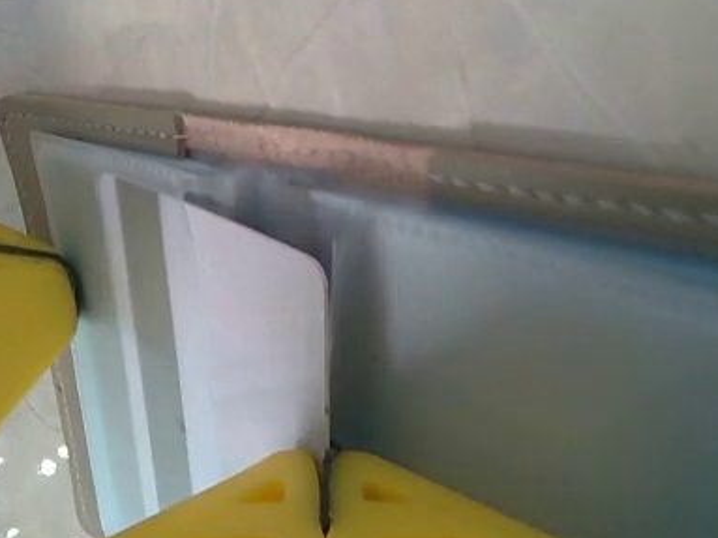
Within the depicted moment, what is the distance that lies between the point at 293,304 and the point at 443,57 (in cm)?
3.9

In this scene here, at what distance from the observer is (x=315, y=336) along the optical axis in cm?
9.7

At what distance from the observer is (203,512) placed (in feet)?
0.25

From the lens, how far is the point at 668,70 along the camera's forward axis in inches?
2.49

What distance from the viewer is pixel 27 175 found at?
0.14m

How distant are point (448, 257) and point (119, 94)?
0.06 metres

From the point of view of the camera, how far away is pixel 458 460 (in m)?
0.10

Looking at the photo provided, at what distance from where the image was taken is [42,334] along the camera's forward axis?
0.423ft

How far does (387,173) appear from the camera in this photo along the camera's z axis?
0.09 m

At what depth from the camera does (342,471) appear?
0.09 meters

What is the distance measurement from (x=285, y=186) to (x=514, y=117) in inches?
1.36

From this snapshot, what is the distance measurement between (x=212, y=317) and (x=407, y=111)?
0.05 meters

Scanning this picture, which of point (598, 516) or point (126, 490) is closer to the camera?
point (598, 516)

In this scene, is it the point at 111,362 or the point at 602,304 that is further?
the point at 111,362

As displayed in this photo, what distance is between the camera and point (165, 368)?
0.425ft

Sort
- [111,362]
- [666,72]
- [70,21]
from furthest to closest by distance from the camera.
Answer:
1. [111,362]
2. [70,21]
3. [666,72]

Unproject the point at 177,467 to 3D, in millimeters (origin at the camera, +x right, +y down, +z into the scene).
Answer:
(-34, 37, 140)

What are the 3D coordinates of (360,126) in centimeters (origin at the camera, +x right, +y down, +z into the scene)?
(0.0, -1.7, 8.7)

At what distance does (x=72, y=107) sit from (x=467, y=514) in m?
0.09

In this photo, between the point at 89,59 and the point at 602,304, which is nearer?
the point at 602,304

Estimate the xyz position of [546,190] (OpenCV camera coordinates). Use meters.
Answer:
(0.019, -0.008, 0.075)

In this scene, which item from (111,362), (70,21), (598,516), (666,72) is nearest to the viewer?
(666,72)

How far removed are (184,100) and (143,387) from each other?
0.06 metres
